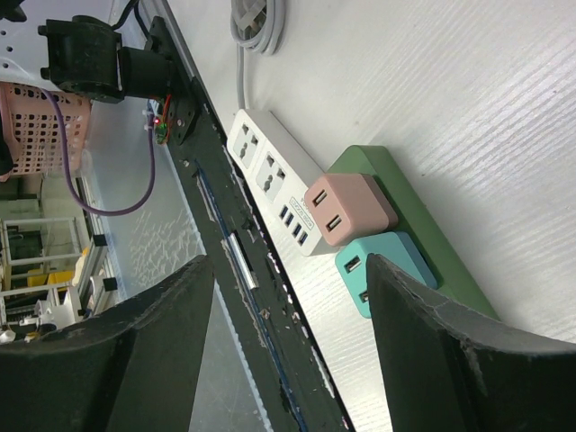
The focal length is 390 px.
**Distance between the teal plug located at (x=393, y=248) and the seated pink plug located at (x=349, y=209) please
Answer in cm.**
roughly 3.3 centimetres

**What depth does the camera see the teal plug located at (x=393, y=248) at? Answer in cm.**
roughly 21.7 centimetres

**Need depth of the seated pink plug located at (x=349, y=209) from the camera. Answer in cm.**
roughly 21.8 centimetres

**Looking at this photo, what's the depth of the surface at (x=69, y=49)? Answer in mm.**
roughly 428 millimetres

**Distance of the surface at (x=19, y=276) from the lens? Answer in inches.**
roughly 165.1 inches

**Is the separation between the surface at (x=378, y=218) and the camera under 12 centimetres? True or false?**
false

